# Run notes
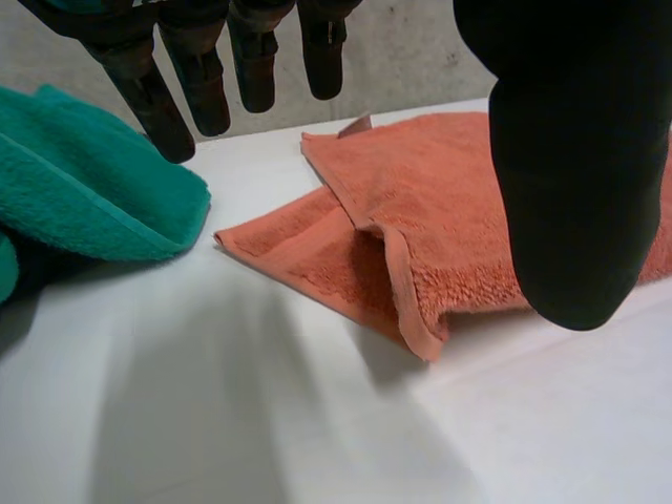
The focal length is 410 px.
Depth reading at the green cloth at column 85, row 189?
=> approximately 23.6 centimetres
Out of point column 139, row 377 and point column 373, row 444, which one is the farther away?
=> point column 139, row 377
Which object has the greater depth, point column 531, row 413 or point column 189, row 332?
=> point column 189, row 332
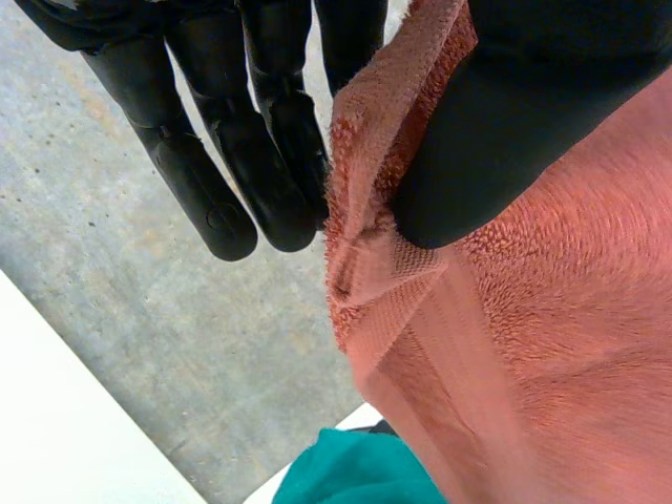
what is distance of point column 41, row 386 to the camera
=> approximately 54.4 centimetres
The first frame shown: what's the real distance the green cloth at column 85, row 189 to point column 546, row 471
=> approximately 26.4 centimetres
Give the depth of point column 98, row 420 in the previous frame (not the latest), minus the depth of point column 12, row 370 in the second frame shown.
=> -35.5 centimetres
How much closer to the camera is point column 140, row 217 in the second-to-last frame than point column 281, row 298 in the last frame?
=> 35.9 centimetres
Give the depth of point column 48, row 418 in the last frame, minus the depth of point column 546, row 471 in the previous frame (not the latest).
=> 40.5 centimetres
